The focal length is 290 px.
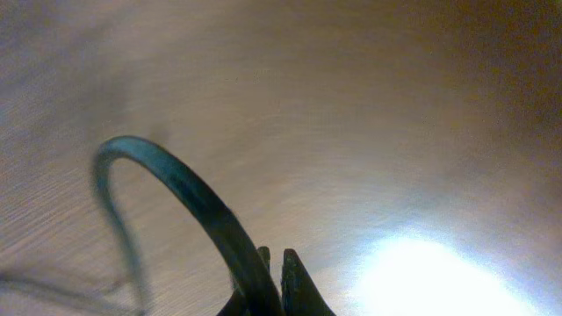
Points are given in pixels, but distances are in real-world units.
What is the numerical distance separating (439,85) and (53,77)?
1.258 feet

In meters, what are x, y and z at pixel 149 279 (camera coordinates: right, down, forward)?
(-0.123, 0.117, 0.270)

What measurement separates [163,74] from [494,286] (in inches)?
15.12

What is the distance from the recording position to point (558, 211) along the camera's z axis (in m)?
0.277

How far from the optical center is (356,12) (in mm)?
286

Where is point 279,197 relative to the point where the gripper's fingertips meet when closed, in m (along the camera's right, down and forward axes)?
(0.001, 0.005, 0.180)

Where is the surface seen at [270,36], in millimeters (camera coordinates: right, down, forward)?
(-8, -120, 284)

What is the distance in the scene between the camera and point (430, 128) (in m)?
0.280

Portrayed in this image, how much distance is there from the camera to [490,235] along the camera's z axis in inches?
10.85

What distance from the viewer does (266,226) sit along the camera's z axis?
27.4 cm

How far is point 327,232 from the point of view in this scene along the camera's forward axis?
27.4cm

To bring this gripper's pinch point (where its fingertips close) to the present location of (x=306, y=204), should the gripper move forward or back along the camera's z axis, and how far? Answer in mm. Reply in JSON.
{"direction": "forward", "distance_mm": 180}

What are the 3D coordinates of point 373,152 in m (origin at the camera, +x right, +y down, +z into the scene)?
(0.093, -0.005, 0.278)

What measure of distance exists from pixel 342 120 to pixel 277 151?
0.071 m

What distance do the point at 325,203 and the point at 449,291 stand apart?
0.483 ft

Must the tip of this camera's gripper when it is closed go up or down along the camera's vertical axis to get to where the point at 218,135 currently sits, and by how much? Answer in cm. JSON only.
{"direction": "up", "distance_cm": 5.6}

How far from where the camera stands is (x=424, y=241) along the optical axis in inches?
10.81

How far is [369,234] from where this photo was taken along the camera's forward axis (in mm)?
274

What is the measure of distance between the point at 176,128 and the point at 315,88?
0.142 m

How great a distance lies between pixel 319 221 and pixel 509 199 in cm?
18.9

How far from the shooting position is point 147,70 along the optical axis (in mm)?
280

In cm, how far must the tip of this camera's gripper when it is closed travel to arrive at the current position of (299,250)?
18.8
